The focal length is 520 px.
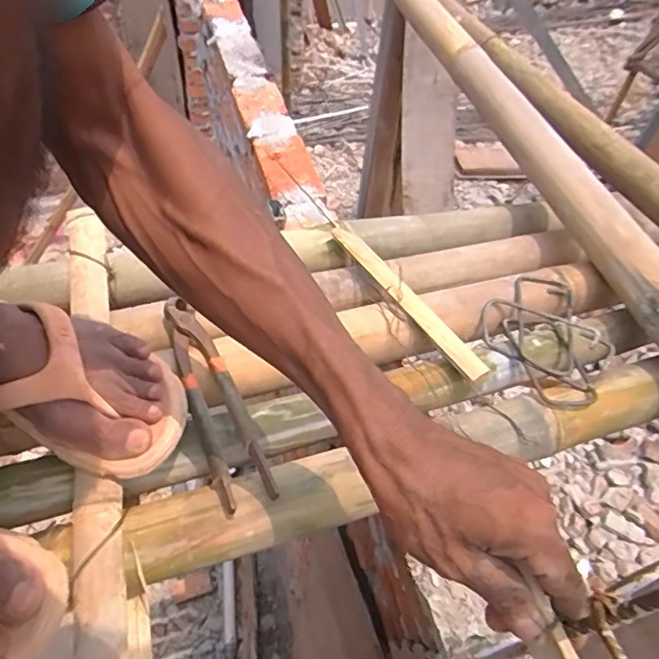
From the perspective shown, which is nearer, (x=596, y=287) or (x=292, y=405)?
(x=292, y=405)

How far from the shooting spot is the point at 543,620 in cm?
27.0

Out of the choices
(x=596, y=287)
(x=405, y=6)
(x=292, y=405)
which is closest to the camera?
(x=292, y=405)

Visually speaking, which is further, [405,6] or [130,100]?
[405,6]

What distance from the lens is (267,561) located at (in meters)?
2.19

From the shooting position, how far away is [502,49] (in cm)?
84.8

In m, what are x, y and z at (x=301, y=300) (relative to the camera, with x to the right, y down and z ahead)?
(-0.016, -0.016, 0.292)

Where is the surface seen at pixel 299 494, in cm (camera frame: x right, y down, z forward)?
(-2.5, 13.7, 43.5)

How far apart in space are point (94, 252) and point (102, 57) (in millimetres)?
334

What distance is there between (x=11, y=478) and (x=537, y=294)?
535 millimetres

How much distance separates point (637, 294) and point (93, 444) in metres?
0.53

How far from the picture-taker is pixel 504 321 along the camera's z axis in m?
0.56

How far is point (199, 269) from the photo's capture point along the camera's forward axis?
296 millimetres

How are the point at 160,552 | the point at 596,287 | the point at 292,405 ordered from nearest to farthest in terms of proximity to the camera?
the point at 160,552
the point at 292,405
the point at 596,287

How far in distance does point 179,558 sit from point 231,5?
1.13 m

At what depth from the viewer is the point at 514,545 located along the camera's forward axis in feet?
0.84

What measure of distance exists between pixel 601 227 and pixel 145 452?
510 mm

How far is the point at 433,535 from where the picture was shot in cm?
26.7

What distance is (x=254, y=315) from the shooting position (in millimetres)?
294

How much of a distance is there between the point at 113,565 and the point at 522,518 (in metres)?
0.30

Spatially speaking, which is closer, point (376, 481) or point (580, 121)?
point (376, 481)

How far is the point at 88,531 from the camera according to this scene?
0.40 metres

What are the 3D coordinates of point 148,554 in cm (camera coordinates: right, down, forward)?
(-13.8, 17.2, 40.1)
